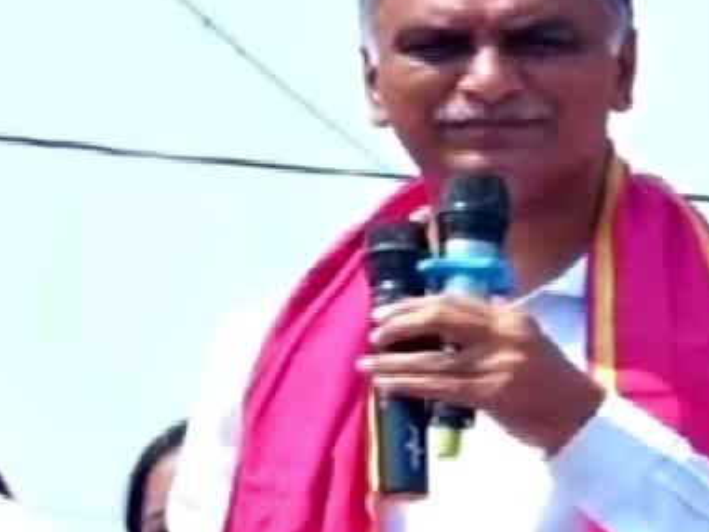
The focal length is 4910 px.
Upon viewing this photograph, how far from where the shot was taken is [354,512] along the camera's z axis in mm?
5502

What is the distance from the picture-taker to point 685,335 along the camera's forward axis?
5.52 m

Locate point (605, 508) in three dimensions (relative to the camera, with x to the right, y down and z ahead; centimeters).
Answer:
(27, 26, 520)

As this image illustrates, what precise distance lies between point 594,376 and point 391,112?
0.39 metres

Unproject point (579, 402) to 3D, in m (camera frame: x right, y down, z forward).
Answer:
(0.24, 0.14, 5.15)

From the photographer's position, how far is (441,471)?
5444mm

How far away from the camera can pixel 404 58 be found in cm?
558

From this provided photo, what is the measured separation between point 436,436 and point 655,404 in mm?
401

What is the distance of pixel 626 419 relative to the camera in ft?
17.1

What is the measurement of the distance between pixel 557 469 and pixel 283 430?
52 cm

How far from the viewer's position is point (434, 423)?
5.09 meters

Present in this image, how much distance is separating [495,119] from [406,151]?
157mm

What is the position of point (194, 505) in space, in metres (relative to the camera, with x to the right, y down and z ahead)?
(-0.18, 0.28, 5.67)

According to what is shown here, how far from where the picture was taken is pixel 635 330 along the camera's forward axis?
554 centimetres

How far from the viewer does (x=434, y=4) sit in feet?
18.3

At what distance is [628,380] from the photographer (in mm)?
5510

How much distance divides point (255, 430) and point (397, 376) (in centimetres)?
64

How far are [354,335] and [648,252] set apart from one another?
14.1 inches
